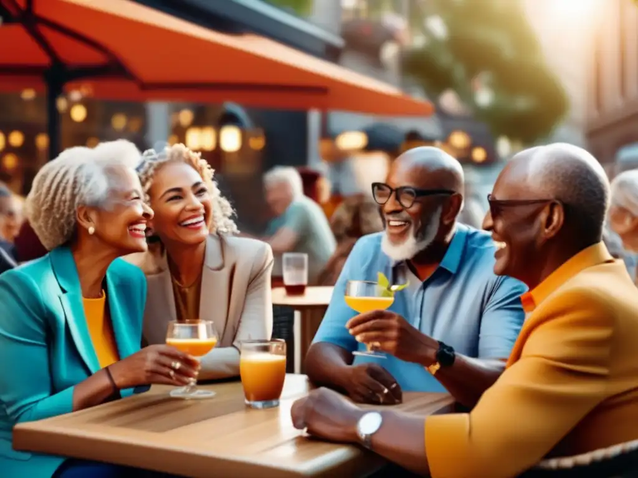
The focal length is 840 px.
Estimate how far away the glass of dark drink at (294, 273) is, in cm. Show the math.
Edge pixels: (294, 252), (294, 295)
Real size ≈ 22.0 cm
Size in pixels = 295 − 252 = 43 px
Depth = focal length × real size / size in pixels = 840 × 22.0 / 43 = 429.8 cm
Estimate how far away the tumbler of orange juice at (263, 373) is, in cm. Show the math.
Edge pixels: (262, 340), (262, 408)
Real size ≈ 16.4 cm
Size in pixels = 408 − 340 = 68 px
Depth = focal length × real size / size in pixels = 840 × 16.4 / 68 = 202.6 cm
